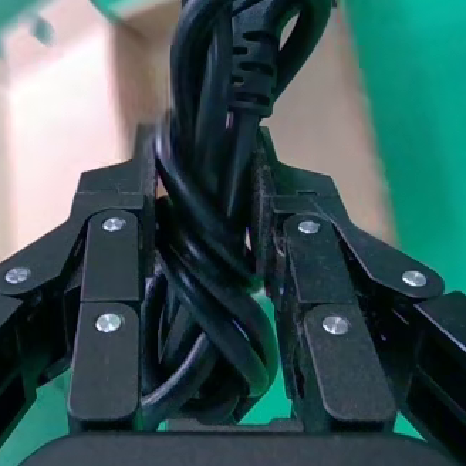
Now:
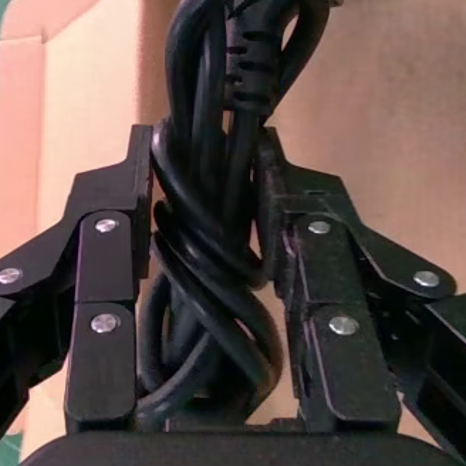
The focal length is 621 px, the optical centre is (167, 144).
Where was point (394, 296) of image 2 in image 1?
on the gripper
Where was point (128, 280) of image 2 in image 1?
on the gripper
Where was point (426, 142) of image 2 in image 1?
hidden
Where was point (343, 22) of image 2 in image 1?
hidden
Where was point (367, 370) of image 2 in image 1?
on the gripper
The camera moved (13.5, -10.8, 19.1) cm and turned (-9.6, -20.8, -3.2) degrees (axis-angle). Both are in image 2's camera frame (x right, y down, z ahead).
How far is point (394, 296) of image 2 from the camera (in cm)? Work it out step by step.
Same point in image 1: it moves with the camera, so can't triangulate
Depth by eye ≈ 10.8 cm
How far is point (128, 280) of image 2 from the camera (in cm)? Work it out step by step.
Same point in image 1: it moves with the camera, so can't triangulate
Depth by eye ≈ 10.4 cm
